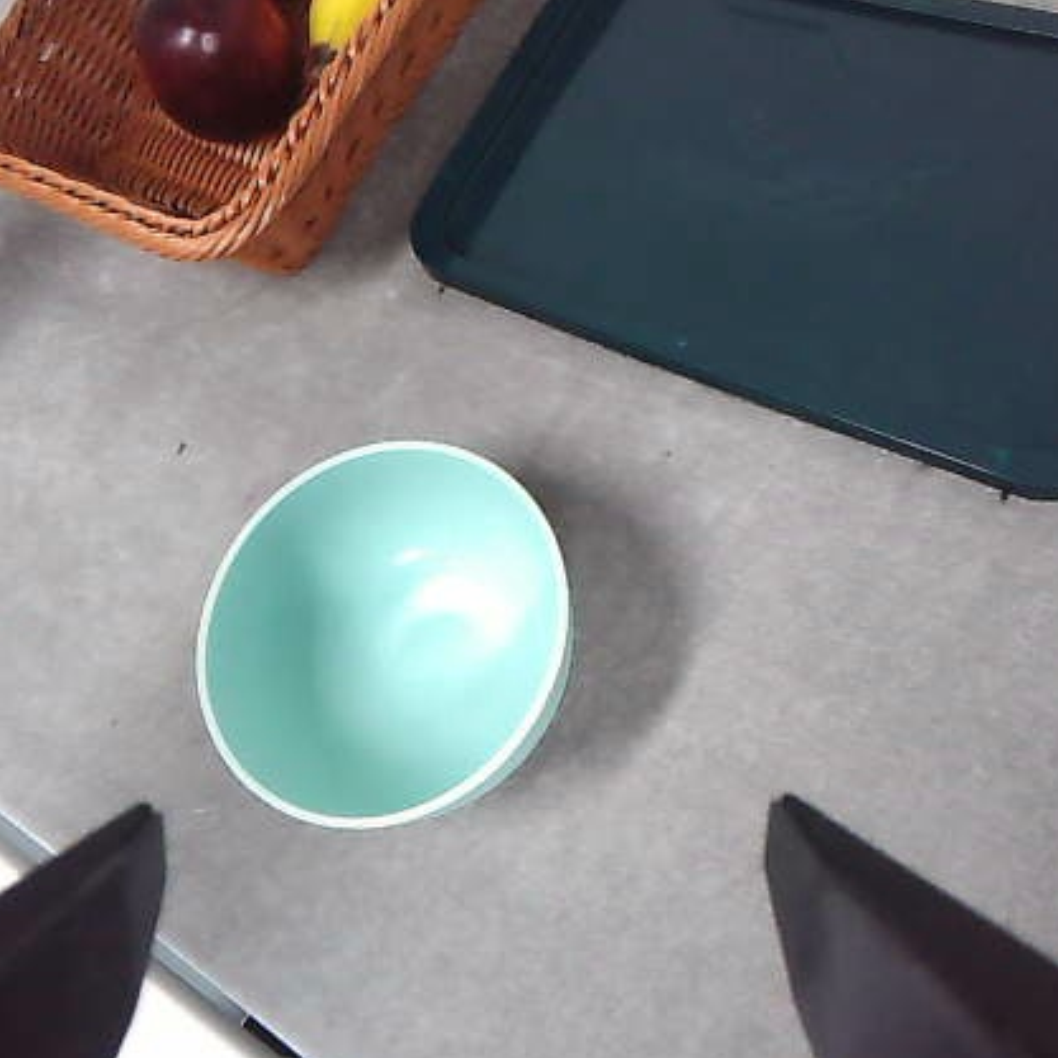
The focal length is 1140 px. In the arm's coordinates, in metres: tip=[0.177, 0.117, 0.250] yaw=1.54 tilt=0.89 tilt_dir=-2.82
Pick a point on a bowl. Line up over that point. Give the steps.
Bowl: at (384, 635)
Going straight down, the gripper lands at: (778, 1007)
Offset right in the picture ~ -0.120 m
Offset up in the picture ~ 0.121 m
Picture right, in the arm's axes = (cos(yaw), sin(yaw)) = (cos(1.54), sin(1.54)) = (0.031, 1.000)
Picture up, in the arm's axes = (-sin(yaw), cos(yaw)) = (-1.000, 0.031)
Move = offset right * picture right + offset up * picture up = -0.120 * (0.031, 1.000) + 0.121 * (-1.000, 0.031) = (-0.125, -0.116) m
Goal = tip + move = (0.177, 0.117) + (-0.125, -0.116) = (0.052, 0.001) m
Distance to move = sqrt((-0.125)**2 + (-0.116)**2) = 0.171 m
Lined up already (within 0.02 m)? 0.171 >= 0.02, so no
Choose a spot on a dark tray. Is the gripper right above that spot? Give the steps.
Dark tray: at (937, 224)
Going straight down, the gripper lands at: (778, 1007)
Offset right in the picture ~ 0.078 m
Offset up in the picture ~ 0.238 m
Picture right, in the arm's axes = (cos(yaw), sin(yaw)) = (cos(1.54), sin(1.54)) = (0.031, 1.000)
Picture up, in the arm's axes = (-sin(yaw), cos(yaw)) = (-1.000, 0.031)
Move = offset right * picture right + offset up * picture up = 0.078 * (0.031, 1.000) + 0.238 * (-1.000, 0.031) = (-0.236, 0.085) m
Goal = tip + move = (0.177, 0.117) + (-0.236, 0.085) = (-0.059, 0.202) m
Distance to move = sqrt((-0.236)**2 + 0.085**2) = 0.251 m
Lined up (within 0.02 m)? 0.251 >= 0.02, so no
